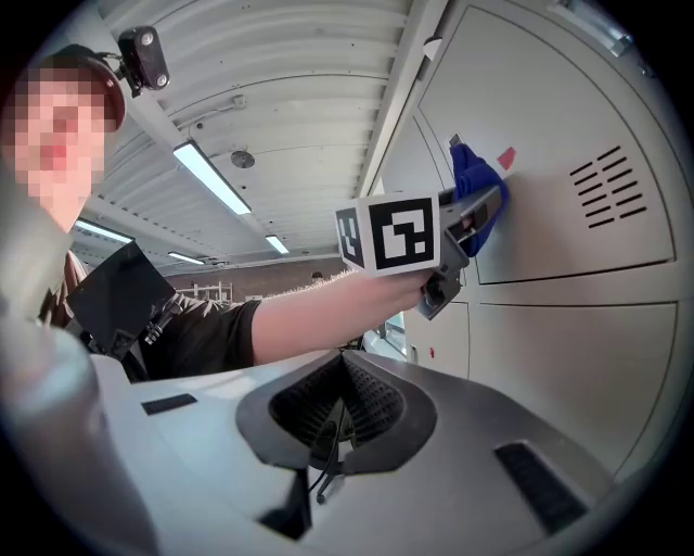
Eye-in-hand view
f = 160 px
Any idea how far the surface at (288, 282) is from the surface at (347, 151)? 3.69m
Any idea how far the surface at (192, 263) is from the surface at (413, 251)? 5.81m
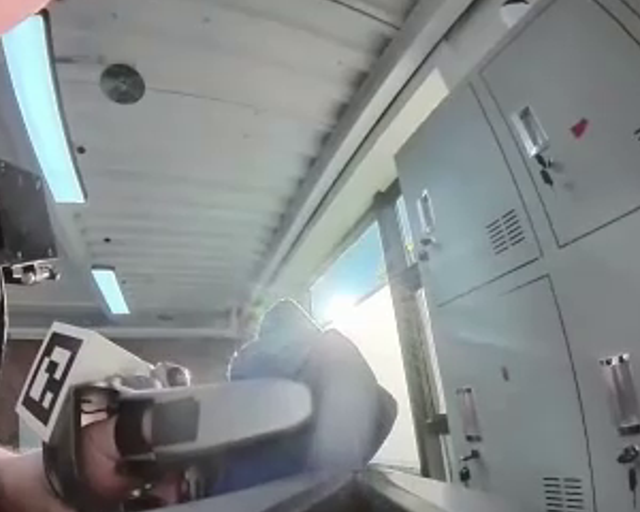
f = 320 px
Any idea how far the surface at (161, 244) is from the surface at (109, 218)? 0.55m
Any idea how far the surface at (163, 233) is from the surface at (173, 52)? 1.70m
